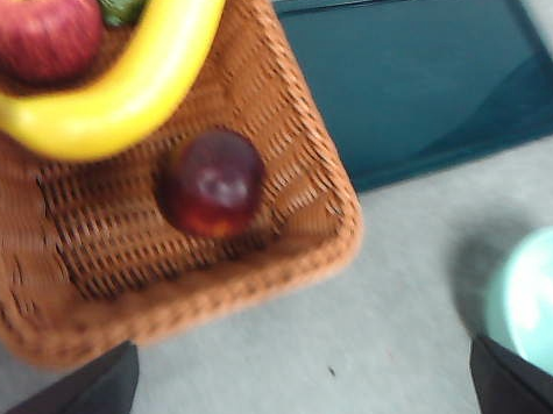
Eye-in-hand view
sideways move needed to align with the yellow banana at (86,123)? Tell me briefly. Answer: Maybe 120 millimeters to the left.
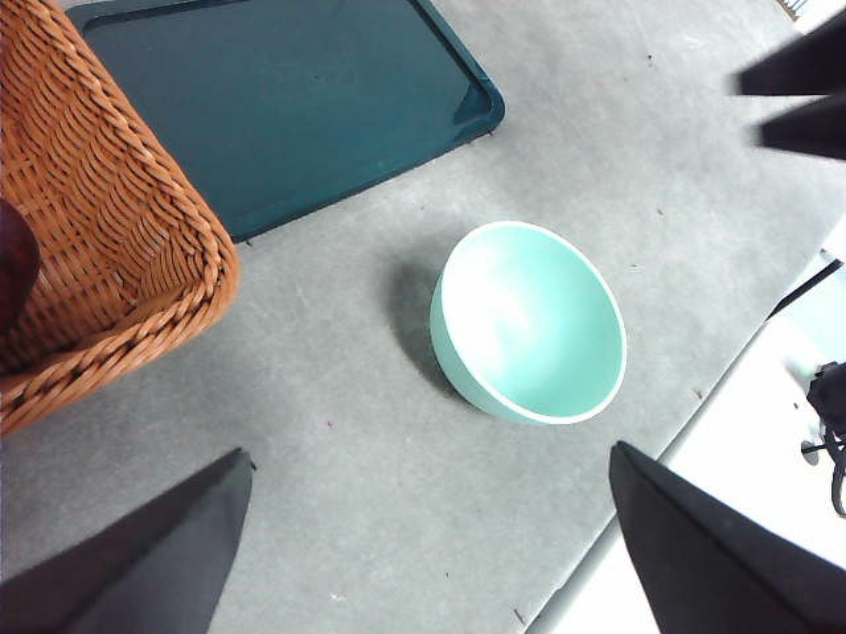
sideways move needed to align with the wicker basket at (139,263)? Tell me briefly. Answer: Maybe 136 millimeters to the left.
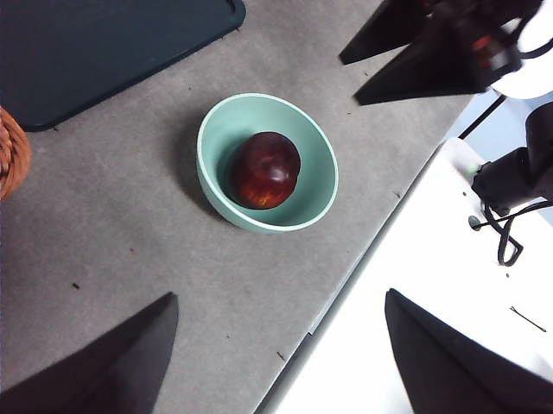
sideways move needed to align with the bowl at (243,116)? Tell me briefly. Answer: Maybe 36 millimeters to the left.
